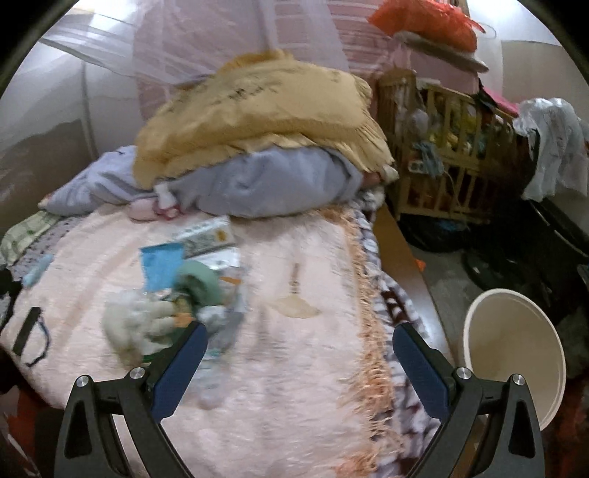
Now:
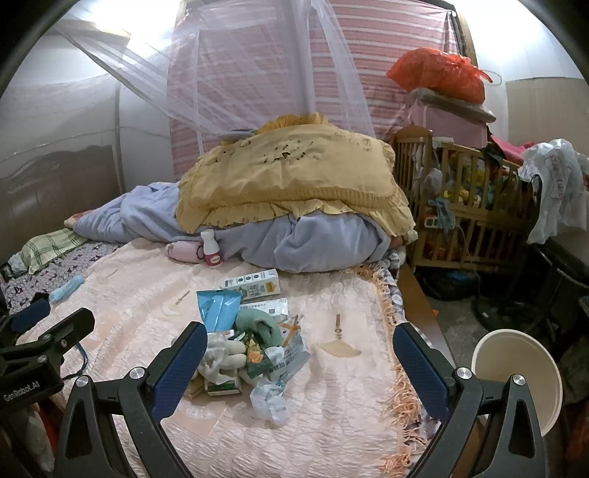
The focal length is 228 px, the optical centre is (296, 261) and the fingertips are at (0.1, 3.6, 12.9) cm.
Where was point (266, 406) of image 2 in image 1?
[195, 381]
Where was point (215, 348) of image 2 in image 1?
[141, 311]
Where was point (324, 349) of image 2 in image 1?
[274, 308]
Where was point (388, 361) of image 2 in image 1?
[354, 324]
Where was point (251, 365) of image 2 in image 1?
[176, 331]
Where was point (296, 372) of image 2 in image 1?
[237, 336]
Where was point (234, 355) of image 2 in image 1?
[163, 318]
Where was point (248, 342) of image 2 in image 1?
[177, 302]
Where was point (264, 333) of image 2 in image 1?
[195, 290]
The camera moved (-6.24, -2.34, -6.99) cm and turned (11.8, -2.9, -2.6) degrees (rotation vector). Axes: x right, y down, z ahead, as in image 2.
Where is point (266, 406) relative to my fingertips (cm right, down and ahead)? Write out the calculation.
Same point in image 1: (195, 381)
Lens distortion: too large to triangulate
Estimated depth ≈ 23.4 cm
Right of the camera ≈ -3.6 cm
Down from the camera ≈ 17.5 cm
From the fingertips = (right, down, depth) - fingertips = (-3.6, 17.5, 23.4) - (0.1, 3.6, 12.9) = (-3.7, 13.9, 10.5) cm
Is that point where the fingertips would close? no
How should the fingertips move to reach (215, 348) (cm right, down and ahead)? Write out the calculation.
Same point in image 1: (141, 311)
Lens distortion: too large to triangulate
Estimated depth ≈ 27.5 cm
Right of the camera ≈ -10.8 cm
Down from the camera ≈ 11.7 cm
From the fingertips = (right, down, depth) - fingertips = (-10.8, 11.7, 27.5) - (0.1, 3.6, 12.9) = (-10.9, 8.1, 14.6) cm
Is that point where the fingertips would close? no
